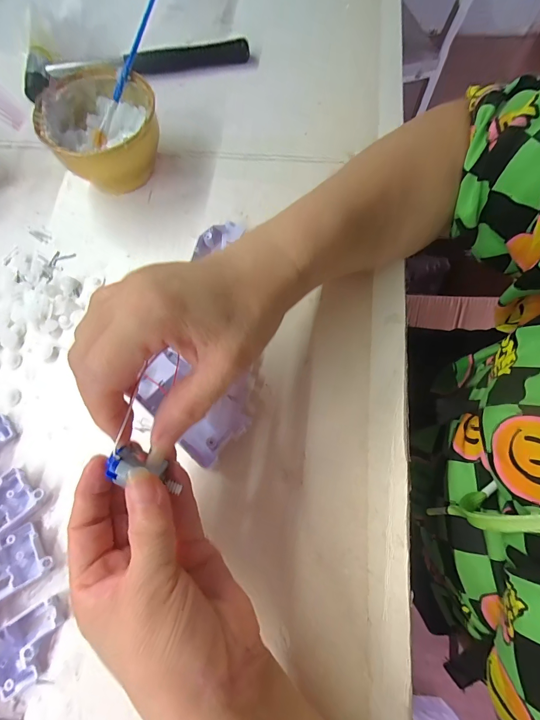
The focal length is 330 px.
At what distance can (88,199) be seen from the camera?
32.2cm

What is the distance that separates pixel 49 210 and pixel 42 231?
24 mm

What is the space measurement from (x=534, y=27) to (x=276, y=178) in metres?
1.811

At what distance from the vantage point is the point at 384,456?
23.3 cm

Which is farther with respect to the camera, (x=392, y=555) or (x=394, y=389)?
(x=394, y=389)

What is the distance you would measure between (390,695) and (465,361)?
27.1 centimetres

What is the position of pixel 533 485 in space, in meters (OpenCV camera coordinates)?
(0.161, 0.078, 0.204)

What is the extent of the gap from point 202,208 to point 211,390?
22.3cm

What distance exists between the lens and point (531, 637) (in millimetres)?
175

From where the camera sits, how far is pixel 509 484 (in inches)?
8.45

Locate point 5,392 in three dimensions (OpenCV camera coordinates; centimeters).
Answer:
(-20.7, 2.7, 25.6)

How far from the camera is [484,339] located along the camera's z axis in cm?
45.8

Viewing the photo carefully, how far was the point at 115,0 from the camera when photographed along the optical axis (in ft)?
1.636

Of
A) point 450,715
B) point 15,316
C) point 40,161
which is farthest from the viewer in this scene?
point 450,715

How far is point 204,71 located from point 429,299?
0.557 m

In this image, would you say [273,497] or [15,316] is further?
[15,316]

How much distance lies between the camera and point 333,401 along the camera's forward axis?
247mm

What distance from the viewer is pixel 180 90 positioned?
0.378 meters

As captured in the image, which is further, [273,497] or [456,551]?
[456,551]

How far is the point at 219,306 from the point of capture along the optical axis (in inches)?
6.03

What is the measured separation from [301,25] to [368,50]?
99mm

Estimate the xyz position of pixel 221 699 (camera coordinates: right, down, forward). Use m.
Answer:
(-0.019, 0.135, 0.124)

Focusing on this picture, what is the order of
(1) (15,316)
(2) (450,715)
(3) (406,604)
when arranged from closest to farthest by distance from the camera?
1. (3) (406,604)
2. (1) (15,316)
3. (2) (450,715)
